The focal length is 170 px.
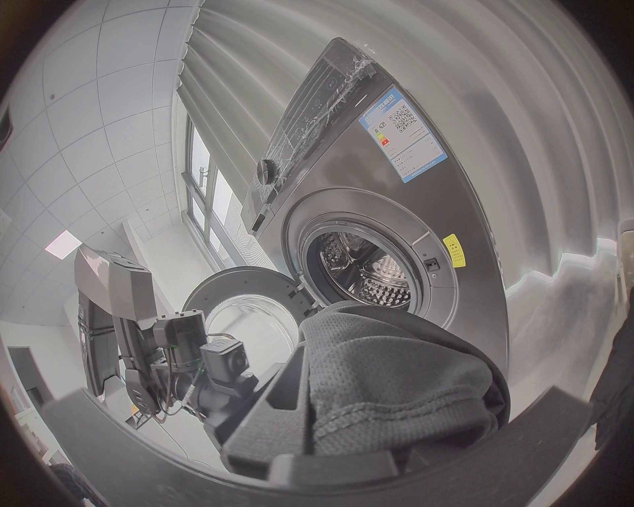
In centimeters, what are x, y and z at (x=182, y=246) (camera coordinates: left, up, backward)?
(309.8, 16.1, -330.5)

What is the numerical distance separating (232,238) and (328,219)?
259.3 cm

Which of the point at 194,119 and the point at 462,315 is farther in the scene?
the point at 194,119

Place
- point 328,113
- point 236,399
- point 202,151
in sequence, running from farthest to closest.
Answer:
point 202,151 > point 328,113 > point 236,399

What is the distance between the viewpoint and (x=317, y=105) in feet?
0.69

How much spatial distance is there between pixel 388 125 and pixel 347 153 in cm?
7.4

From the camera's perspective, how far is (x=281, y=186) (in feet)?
1.17

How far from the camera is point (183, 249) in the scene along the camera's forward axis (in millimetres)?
3304

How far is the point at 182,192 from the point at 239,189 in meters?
2.73

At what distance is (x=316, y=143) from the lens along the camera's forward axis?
0.25 metres

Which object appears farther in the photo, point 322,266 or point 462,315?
point 322,266

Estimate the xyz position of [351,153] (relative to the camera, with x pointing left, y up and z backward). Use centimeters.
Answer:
(-5.1, 14.8, -23.1)

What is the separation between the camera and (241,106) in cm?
78.4

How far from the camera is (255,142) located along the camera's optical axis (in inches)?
34.63

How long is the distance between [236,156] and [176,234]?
11.668 feet

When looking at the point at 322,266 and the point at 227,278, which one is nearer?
the point at 227,278

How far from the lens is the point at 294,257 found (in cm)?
50.6

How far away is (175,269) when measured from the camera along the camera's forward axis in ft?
10.07

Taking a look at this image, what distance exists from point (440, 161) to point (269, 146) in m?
0.32

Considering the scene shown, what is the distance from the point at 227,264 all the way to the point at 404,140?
3.77 metres

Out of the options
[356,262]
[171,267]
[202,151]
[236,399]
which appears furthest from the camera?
[171,267]

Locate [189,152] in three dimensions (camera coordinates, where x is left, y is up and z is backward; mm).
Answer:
(1967, 1548, -2009)

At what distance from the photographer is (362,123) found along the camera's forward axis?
0.641ft
